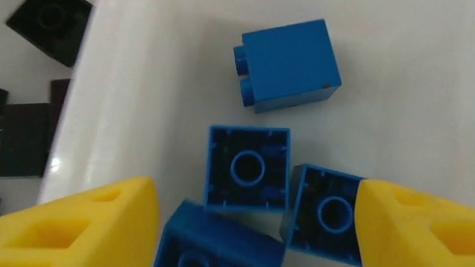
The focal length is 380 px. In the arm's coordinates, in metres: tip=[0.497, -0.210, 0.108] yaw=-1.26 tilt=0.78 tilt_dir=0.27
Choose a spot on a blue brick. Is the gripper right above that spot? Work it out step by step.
Blue brick: pixel (318, 221)
Where the gripper would land: (251, 193)
Offset right in the picture ≈ 0.025 m
Offset up in the picture ≈ -0.010 m
Picture right, in the arm's axes = (cos(yaw), sin(yaw)) = (cos(-1.26), sin(-1.26)) = (0.306, -0.952)
Picture up, in the arm's axes = (-sin(yaw), cos(yaw)) = (0.952, 0.306)
Move = offset right * picture right + offset up * picture up = 0.025 * (0.306, -0.952) + (-0.010) * (0.952, 0.306) = (-0.002, -0.027) m
New position = tip + move = (0.497, -0.210) + (-0.002, -0.027) = (0.495, -0.237) m
Distance to move = sqrt((-0.002)^2 + (-0.027)^2) = 0.027 m
Lined up (within 0.02 m)? 0.027 >= 0.02, so no
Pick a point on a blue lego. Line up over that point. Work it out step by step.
Blue lego: pixel (288, 62)
Where the gripper would land: (251, 193)
Offset right in the picture ≈ 0.016 m
Offset up in the picture ≈ 0.055 m
Picture right, in the arm's axes = (cos(yaw), sin(yaw)) = (cos(-1.26), sin(-1.26)) = (0.306, -0.952)
Picture up, in the arm's axes = (-sin(yaw), cos(yaw)) = (0.952, 0.306)
Move = offset right * picture right + offset up * picture up = 0.016 * (0.306, -0.952) + 0.055 * (0.952, 0.306) = (0.057, 0.002) m
New position = tip + move = (0.497, -0.210) + (0.057, 0.002) = (0.554, -0.208) m
Distance to move = sqrt(0.057^2 + 0.002^2) = 0.057 m
Lined up to begin with (within 0.02 m)? 0.057 >= 0.02, so no
